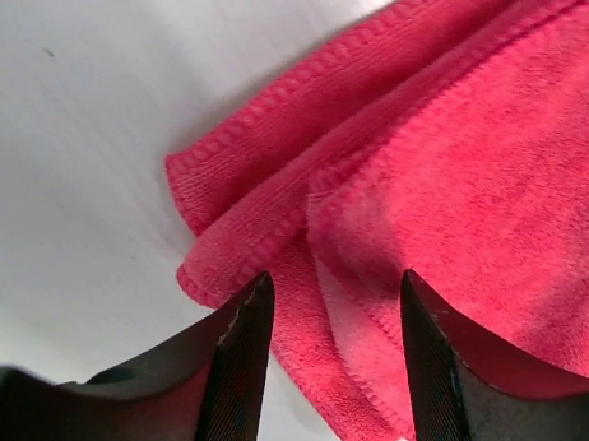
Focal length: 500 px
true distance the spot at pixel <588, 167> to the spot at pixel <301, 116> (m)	0.086
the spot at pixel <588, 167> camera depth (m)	0.140
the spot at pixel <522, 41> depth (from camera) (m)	0.116
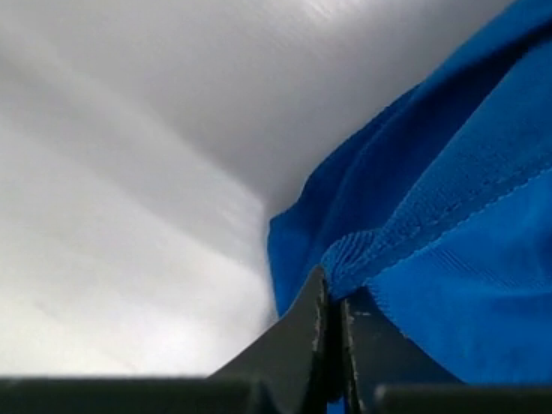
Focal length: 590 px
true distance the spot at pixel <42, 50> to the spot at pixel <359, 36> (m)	0.112
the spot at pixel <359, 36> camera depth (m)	0.219
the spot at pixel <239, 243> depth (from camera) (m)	0.257
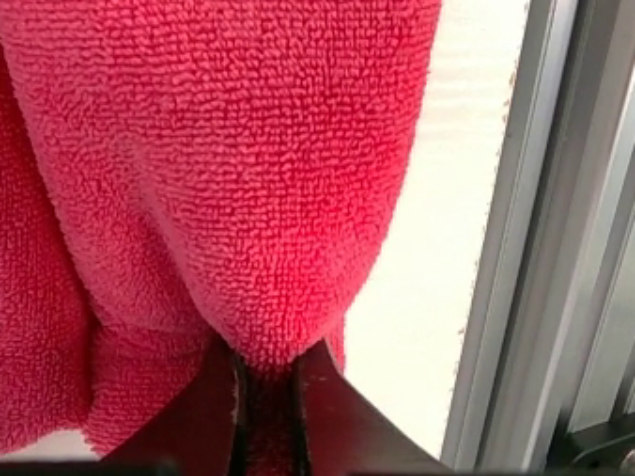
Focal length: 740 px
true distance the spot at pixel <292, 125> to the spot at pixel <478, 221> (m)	0.116
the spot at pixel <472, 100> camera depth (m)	0.192
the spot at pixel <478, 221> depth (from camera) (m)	0.212
